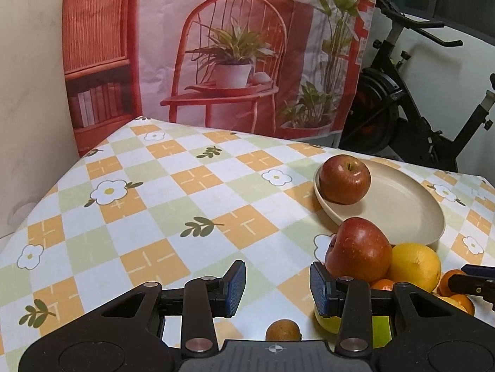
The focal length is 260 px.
**What's the grasp width for the apple at pixel (x=345, y=178)? No need to be exact. Don't use digits.**
seven centimetres

**What's the distance from my viewpoint to the apple at pixel (x=345, y=178)? No need to be exact. Don't use digits.**
thirty-one centimetres

**How far is the beige plate at pixel (x=398, y=204) from the exercise bike at pixel (x=374, y=124)? No need to be exact. Don't use digits.**
one hundred nine centimetres

